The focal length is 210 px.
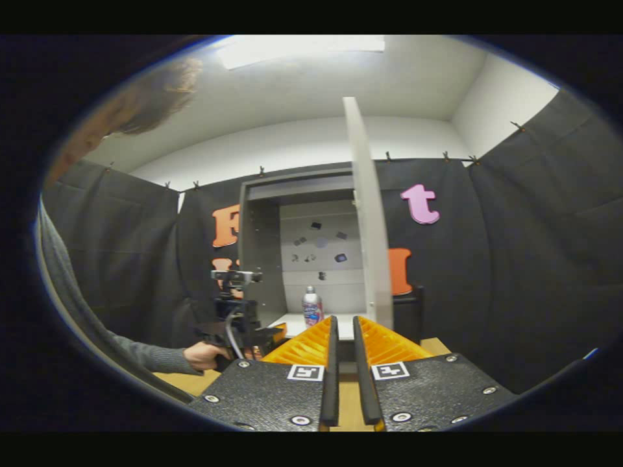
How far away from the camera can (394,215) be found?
1101mm

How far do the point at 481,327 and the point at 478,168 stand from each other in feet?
3.86

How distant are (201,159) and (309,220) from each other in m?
1.66

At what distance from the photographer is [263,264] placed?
0.80m

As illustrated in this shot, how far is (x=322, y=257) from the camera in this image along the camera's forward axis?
954 mm

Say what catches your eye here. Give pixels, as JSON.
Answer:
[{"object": "bottle", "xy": [311, 306]}, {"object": "door", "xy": [366, 214]}, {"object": "grey sleeve", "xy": [72, 292]}]

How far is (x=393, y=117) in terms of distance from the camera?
1674 mm

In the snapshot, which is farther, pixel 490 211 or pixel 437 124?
pixel 437 124

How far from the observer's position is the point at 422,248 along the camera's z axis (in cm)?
103.1

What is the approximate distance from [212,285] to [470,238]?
5.490 ft

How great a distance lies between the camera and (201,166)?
1804mm

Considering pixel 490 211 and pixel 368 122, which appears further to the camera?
pixel 368 122

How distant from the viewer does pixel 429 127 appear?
157.9cm

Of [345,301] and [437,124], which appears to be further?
[437,124]

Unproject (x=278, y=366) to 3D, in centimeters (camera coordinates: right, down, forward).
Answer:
(-1.6, 6.3, 6.9)

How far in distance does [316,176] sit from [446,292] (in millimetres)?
996

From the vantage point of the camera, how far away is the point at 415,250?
1040mm

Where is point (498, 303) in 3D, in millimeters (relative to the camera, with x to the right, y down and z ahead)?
(1097, 482, 778)
